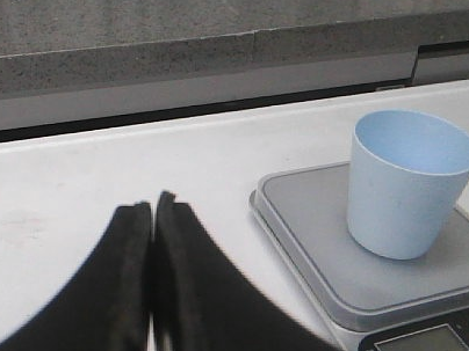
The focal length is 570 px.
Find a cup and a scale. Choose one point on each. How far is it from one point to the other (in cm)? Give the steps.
Cup: at (384, 213), depth ≈ 37.0 cm
Scale: at (433, 317), depth ≈ 37.0 cm
Offset in the image plane ≈ 7.4 cm
Depth offset = 37.0 - 37.0 = 0.0 cm
Total distance = √(offset in the image plane² + depth offset²) = √(7.4² + 0.0²) = 7.4 cm
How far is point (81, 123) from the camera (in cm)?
59.5
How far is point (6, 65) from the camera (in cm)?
53.4
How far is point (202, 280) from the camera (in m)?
0.086
